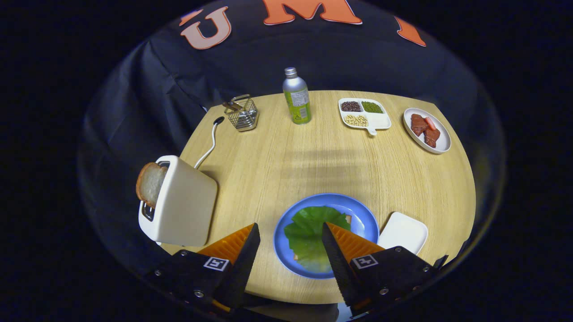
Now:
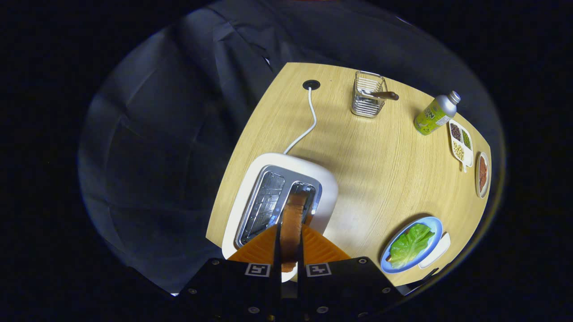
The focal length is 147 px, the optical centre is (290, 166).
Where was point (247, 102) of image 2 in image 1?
hidden
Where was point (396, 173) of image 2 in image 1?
[271, 163]
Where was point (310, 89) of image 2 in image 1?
[215, 124]
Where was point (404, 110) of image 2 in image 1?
[283, 113]
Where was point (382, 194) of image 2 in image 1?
[259, 184]
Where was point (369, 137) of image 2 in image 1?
[248, 144]
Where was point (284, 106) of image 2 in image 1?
[200, 140]
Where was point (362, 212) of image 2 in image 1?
[244, 203]
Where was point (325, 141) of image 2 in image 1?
[218, 157]
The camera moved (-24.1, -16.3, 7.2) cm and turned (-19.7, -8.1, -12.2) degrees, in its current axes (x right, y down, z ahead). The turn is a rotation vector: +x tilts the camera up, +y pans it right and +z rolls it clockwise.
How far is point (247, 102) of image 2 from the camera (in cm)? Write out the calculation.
Match in image 1: hidden, so can't triangulate
Depth ≈ 74.9 cm
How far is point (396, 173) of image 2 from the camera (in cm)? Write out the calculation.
Match in image 1: (271, 163)
Lens distortion: too large to triangulate
Depth ≈ 29.5 cm
